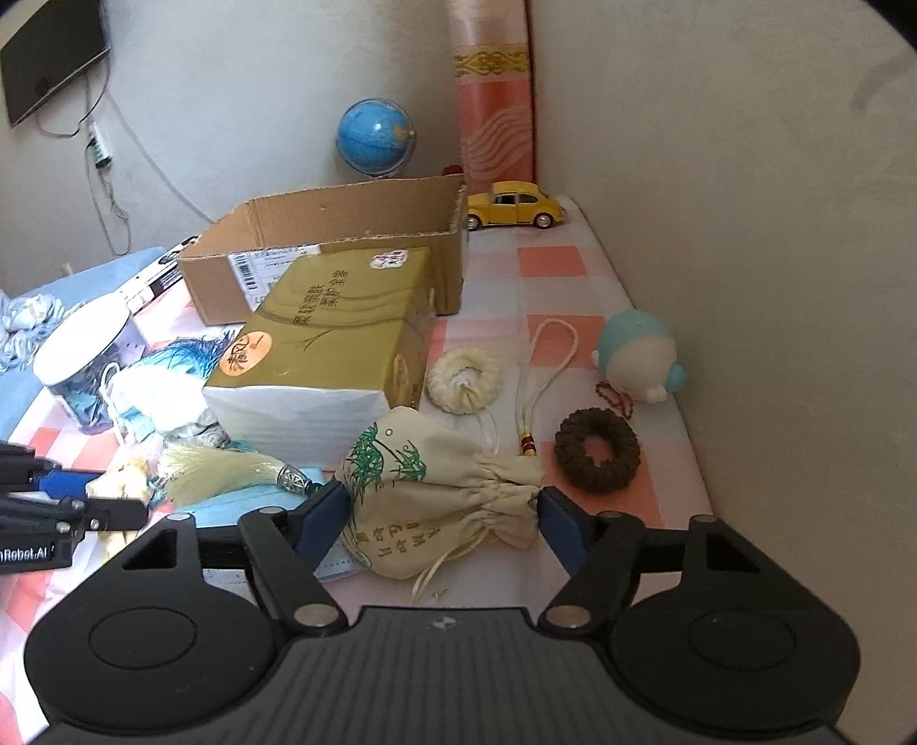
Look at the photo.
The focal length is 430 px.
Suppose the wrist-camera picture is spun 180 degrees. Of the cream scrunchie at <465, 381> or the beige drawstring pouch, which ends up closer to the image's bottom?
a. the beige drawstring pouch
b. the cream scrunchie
b
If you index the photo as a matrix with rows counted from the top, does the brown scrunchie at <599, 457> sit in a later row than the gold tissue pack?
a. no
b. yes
b
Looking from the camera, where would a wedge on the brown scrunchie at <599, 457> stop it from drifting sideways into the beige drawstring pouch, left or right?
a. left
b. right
a
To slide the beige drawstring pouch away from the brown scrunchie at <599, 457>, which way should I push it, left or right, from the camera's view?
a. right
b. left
b
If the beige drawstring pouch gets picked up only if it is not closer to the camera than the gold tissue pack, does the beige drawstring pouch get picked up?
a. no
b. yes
a
